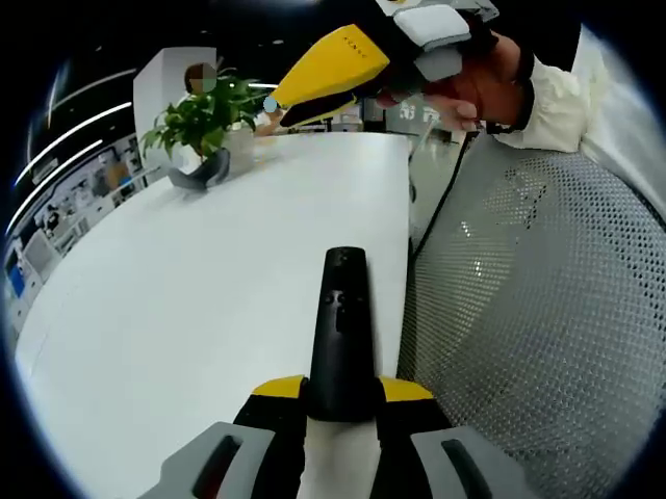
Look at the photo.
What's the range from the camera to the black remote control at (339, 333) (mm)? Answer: 124
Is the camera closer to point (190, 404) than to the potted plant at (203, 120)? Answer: Yes
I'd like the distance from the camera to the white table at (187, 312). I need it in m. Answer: 0.164
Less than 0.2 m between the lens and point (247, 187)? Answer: No
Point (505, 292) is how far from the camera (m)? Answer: 0.110
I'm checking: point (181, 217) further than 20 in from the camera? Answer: No
